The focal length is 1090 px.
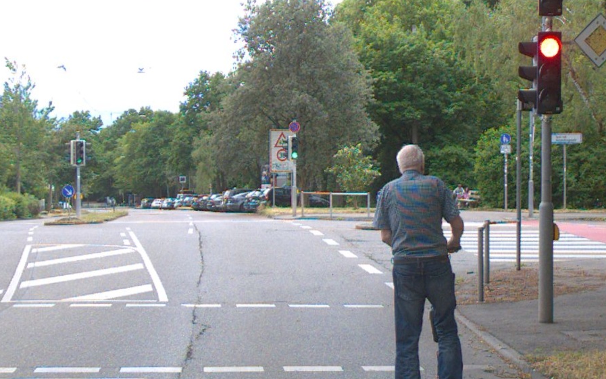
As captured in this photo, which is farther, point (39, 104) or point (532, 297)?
point (39, 104)

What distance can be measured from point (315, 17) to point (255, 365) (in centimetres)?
4225

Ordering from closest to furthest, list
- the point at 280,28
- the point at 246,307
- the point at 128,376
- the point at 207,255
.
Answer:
the point at 128,376 < the point at 246,307 < the point at 207,255 < the point at 280,28

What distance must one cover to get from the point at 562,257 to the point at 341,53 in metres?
32.4

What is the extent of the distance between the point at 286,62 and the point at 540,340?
1647 inches

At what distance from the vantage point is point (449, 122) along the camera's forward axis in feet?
203

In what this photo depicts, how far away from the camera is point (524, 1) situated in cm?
4358

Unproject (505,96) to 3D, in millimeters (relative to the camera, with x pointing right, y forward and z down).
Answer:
(10865, 58047, -4758)

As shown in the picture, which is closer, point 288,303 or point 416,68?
point 288,303

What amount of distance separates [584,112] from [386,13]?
92.9 feet

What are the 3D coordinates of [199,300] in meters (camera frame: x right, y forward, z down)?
(-1.38, 14.72, 1.42)

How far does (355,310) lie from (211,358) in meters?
4.02

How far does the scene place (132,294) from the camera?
602 inches

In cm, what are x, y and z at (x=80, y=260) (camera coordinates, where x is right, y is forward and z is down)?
(-423, 2098, 128)

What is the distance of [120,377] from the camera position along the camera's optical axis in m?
9.01

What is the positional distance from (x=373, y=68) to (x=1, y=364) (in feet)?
176

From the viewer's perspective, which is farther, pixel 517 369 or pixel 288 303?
pixel 288 303

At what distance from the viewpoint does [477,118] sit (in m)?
63.7

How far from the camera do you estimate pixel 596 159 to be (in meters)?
43.0

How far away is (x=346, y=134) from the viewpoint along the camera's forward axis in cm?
5195

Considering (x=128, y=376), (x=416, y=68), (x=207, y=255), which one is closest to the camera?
(x=128, y=376)

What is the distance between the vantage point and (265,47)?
52405mm

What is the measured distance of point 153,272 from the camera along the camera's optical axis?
1861 cm
